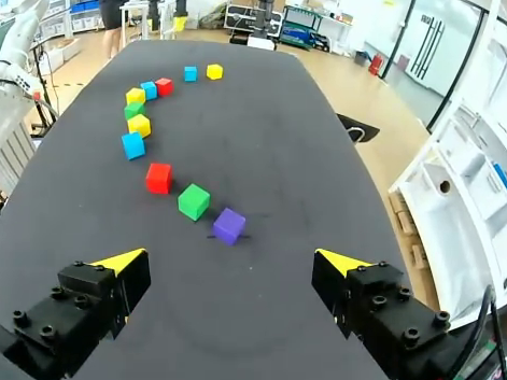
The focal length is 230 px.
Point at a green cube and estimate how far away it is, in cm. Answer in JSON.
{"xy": [195, 199], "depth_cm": 28.0}
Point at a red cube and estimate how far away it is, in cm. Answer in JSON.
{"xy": [159, 178], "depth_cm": 29.3}
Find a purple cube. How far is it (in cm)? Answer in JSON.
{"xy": [228, 226], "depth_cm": 26.3}
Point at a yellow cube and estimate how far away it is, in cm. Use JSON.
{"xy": [138, 124], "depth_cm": 36.2}
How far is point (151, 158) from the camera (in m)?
0.35
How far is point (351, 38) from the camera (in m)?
3.63
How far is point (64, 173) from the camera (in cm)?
30.1
